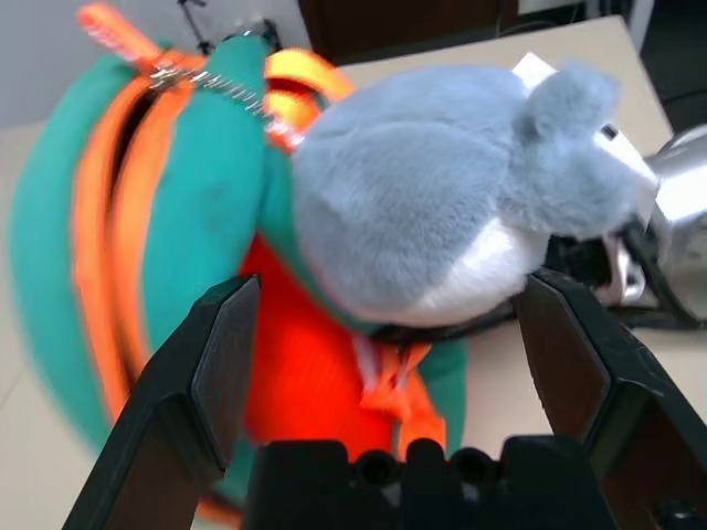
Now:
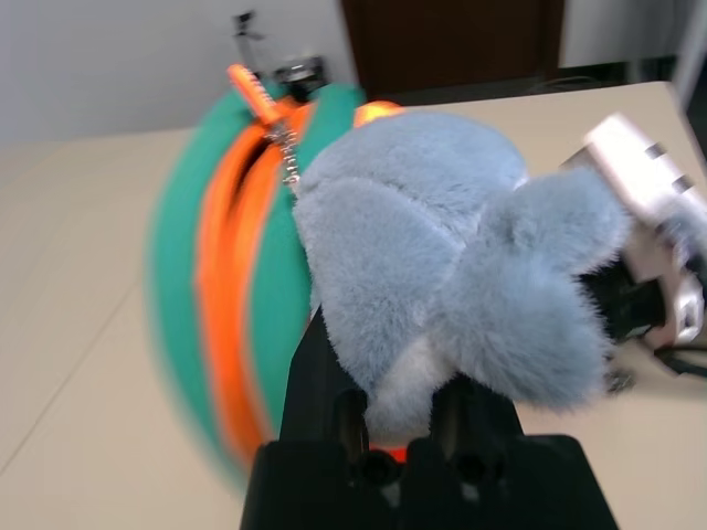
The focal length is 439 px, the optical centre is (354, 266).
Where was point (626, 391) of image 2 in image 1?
hidden
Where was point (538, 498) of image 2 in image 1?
on the gripper
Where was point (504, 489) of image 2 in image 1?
on the gripper
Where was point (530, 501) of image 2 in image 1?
on the gripper
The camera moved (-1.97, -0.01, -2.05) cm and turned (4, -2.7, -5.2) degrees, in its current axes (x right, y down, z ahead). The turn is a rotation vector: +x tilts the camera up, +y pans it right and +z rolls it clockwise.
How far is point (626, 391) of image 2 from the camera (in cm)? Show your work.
Match in image 1: hidden, so can't triangulate
Estimated depth ≈ 30.8 cm
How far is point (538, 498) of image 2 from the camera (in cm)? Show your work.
Match in image 1: it moves with the camera, so can't triangulate
Estimated depth ≈ 5.5 cm
